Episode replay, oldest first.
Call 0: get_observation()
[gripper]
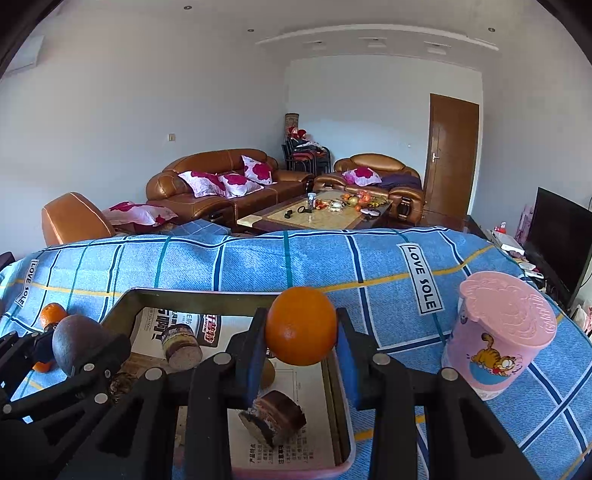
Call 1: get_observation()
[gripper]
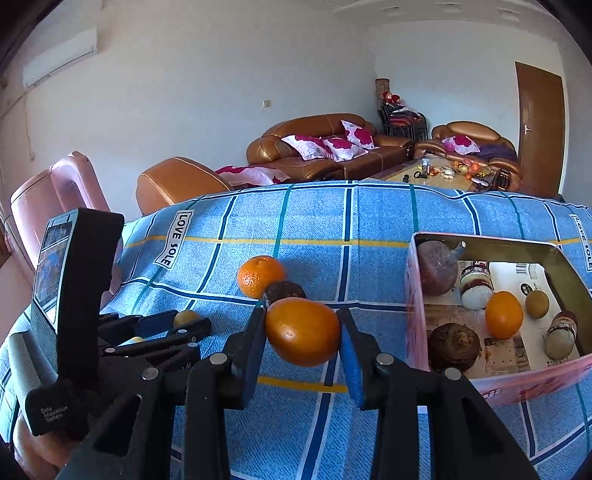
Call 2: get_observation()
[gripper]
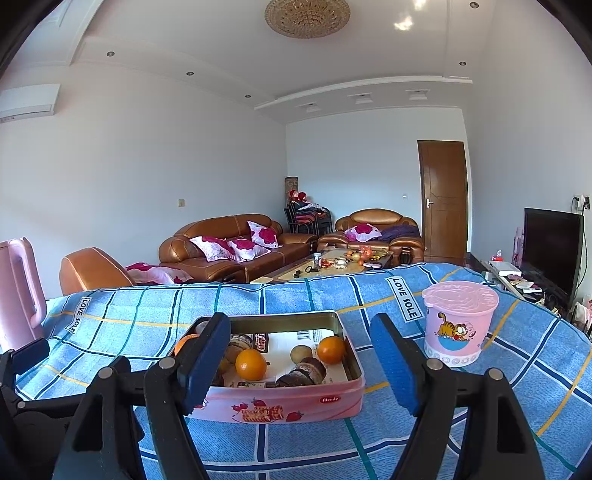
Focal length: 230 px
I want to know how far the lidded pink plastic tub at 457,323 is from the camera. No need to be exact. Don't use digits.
Twenty centimetres

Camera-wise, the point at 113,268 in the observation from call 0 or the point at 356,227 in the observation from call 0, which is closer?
The point at 113,268 in the observation from call 0

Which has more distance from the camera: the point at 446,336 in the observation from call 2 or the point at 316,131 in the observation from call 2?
The point at 316,131 in the observation from call 2

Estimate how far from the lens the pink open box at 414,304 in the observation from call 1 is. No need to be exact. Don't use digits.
Fifteen centimetres

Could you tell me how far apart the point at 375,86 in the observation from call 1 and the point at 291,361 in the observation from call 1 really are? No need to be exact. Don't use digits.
Four hundred sixty-five centimetres

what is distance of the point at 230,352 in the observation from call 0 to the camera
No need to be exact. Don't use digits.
Eight centimetres

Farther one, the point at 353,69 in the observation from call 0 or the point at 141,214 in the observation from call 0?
The point at 353,69 in the observation from call 0

